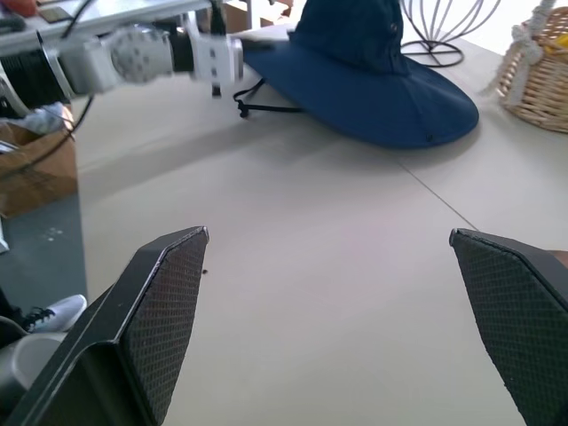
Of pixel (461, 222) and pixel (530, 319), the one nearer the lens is pixel (530, 319).
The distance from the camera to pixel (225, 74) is 39.4 centimetres.
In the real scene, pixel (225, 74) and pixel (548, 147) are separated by 41.5 centimetres, point to point.
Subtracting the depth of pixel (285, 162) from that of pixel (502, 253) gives -35.1 centimetres.
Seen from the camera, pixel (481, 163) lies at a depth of 42.5 centimetres.
